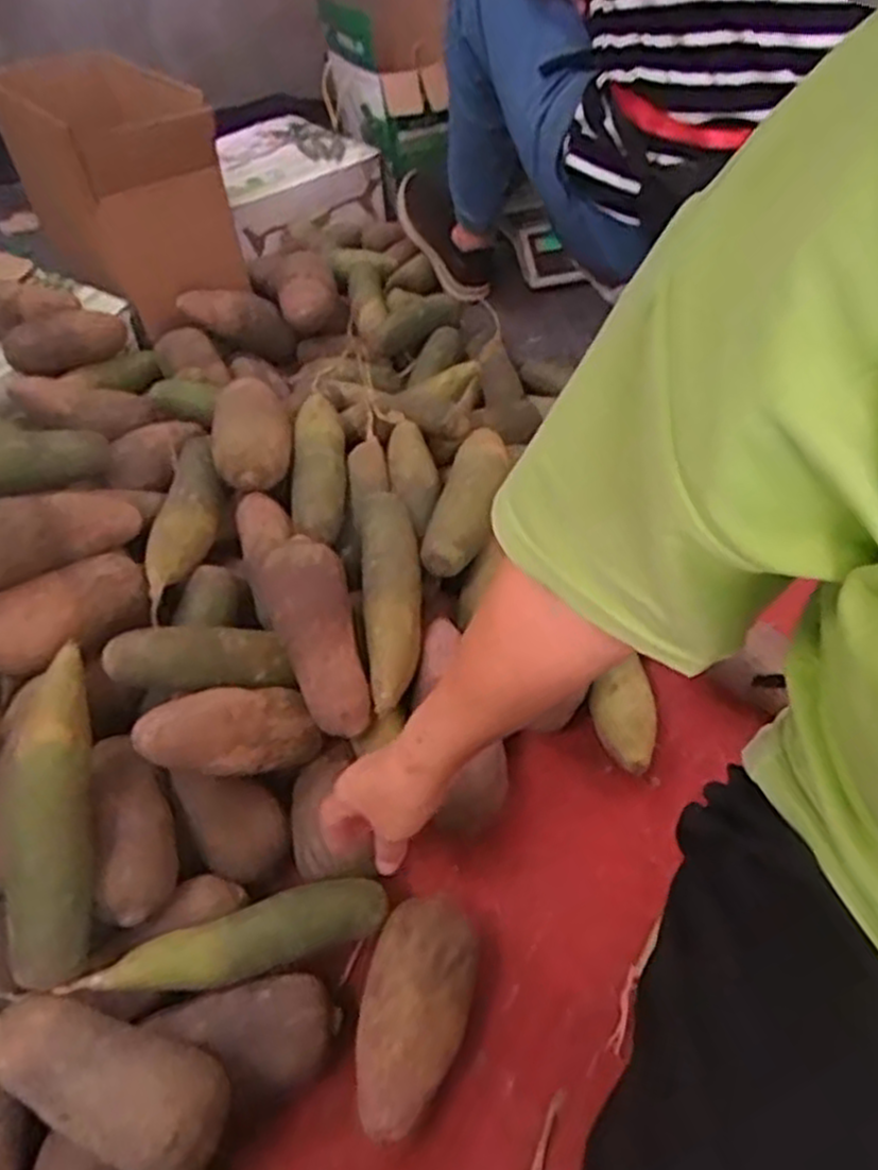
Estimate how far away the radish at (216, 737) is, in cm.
68.5
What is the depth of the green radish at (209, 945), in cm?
61.4
